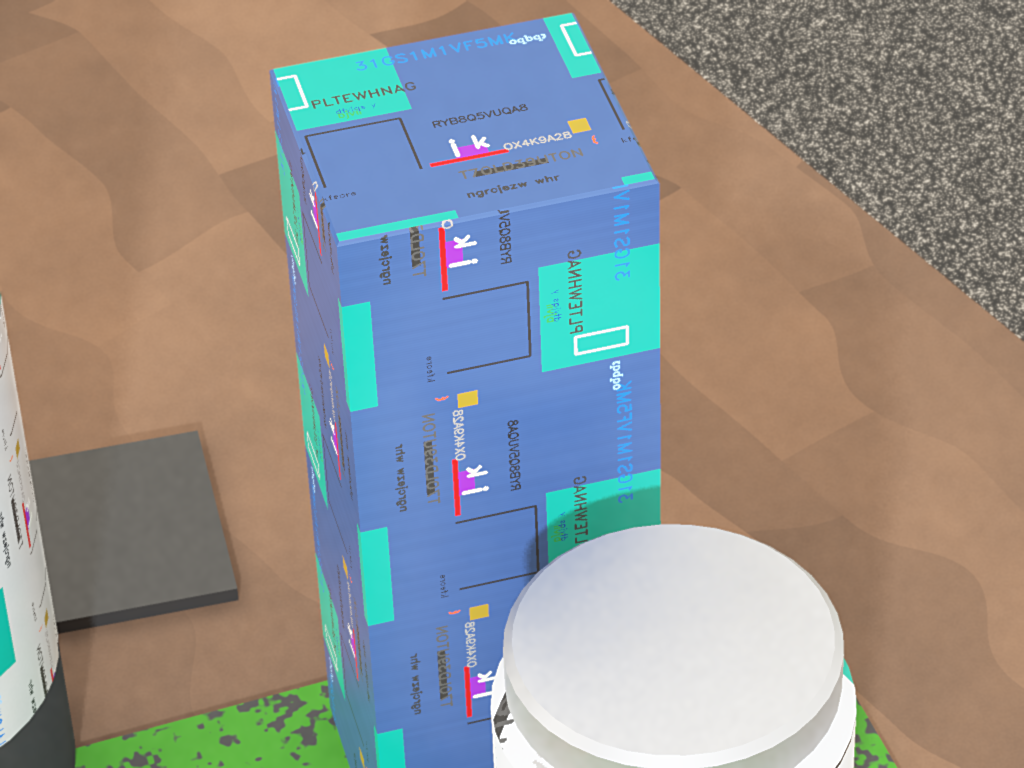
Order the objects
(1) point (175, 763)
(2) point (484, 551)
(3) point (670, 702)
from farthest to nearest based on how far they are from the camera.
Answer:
(1) point (175, 763)
(2) point (484, 551)
(3) point (670, 702)

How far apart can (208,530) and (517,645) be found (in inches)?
9.39

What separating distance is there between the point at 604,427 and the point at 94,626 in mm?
219

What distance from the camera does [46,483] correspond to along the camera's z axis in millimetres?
1004

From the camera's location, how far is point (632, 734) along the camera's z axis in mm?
745

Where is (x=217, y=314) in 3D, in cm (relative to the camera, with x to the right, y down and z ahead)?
(-8.9, -2.1, 106.5)

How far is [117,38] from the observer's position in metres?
1.173

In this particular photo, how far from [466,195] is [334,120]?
0.041 meters

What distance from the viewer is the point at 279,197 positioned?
3.630 ft

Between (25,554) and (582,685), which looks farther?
(25,554)

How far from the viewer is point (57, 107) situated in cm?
114.6

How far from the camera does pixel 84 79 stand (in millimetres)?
1157

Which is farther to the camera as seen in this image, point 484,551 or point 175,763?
point 175,763

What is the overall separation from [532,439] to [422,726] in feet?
0.300

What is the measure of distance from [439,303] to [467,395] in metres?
0.029

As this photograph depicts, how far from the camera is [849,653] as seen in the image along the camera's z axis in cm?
95.0

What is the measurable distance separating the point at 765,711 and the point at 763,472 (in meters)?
0.261

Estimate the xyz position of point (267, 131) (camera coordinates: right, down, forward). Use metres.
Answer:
(-0.079, -0.082, 1.132)

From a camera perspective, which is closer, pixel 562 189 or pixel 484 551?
pixel 562 189

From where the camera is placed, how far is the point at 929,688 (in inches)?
36.98

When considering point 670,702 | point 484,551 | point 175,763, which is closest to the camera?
point 670,702

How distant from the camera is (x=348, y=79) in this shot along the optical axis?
0.792 metres

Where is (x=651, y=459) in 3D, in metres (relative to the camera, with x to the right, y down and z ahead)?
(0.032, 0.018, 0.815)
